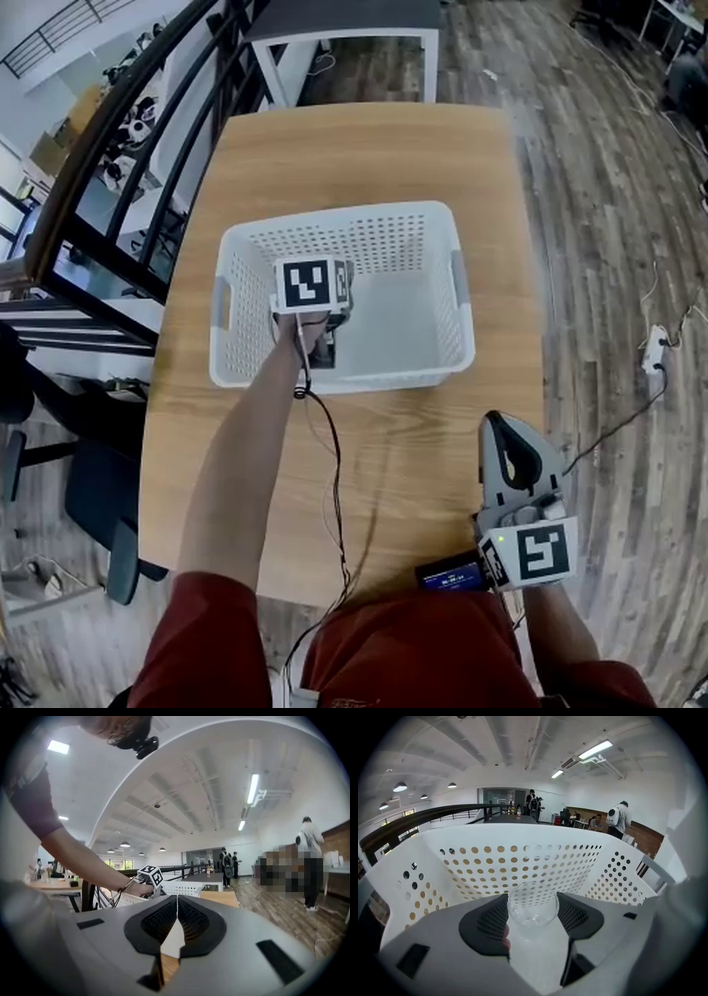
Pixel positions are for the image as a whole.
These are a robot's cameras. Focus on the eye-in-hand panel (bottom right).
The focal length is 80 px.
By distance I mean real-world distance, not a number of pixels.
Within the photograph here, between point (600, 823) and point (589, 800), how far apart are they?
1.784 metres

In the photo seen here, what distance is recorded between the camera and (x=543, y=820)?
5.714 m

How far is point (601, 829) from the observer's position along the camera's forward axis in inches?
90.70

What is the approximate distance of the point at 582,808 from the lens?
11.937 ft

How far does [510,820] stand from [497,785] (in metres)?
5.086

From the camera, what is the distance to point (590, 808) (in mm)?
3088

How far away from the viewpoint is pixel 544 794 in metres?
4.798

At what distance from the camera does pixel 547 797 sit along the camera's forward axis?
16.158ft

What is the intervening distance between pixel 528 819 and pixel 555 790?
504.2 cm

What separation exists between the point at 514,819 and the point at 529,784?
478.0 cm

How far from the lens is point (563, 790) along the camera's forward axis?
469.2cm

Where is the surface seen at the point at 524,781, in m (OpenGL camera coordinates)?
(-0.457, 4.617, -4.255)

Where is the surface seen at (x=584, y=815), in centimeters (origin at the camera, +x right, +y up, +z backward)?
(267.6, 193.3, -356.0)

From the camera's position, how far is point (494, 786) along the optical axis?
416.6 cm
